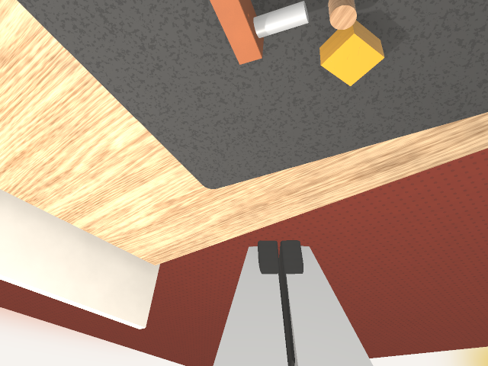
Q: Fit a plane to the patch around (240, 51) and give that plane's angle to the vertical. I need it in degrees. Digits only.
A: 90
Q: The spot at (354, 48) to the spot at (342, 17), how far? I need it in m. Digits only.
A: 0.031
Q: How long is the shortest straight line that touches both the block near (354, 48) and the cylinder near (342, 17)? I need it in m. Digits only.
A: 0.006
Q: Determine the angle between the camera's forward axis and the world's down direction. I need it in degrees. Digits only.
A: 53
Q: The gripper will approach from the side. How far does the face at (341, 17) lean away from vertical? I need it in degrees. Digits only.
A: 90
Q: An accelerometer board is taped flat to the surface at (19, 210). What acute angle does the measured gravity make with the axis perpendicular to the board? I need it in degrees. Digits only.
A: 90
